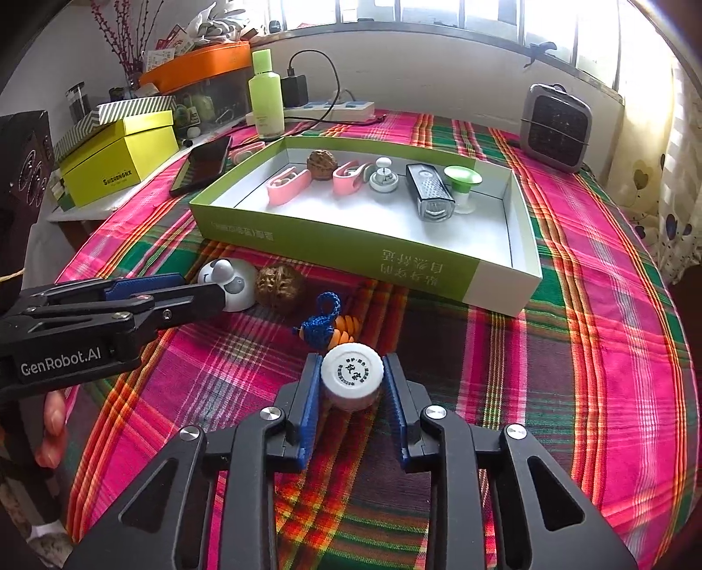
- Which of the spot at pixel (241,379) and the spot at pixel (400,130) is at the front, depth-wise?
- the spot at pixel (241,379)
- Roughly how far is the spot at pixel (290,428) from the spot at pixel (241,379) in the actual scene (cm)?
- 6.5 centimeters
- Does the spot at pixel (557,319) appear closer to the camera than the spot at pixel (331,204) in this picture? Reply YES or NO.
- YES
- Figure out the depth difference between the spot at pixel (527,236) and the closer spot at pixel (290,428)
(Unit: cm)
- 6.9 centimeters
- How long would a straight line from the spot at pixel (400,130) to the spot at pixel (331,204) be (cm)?
- 24.8 centimeters
- depth of the spot at pixel (130,250)
(Unit: cm)
- 20.8 centimeters
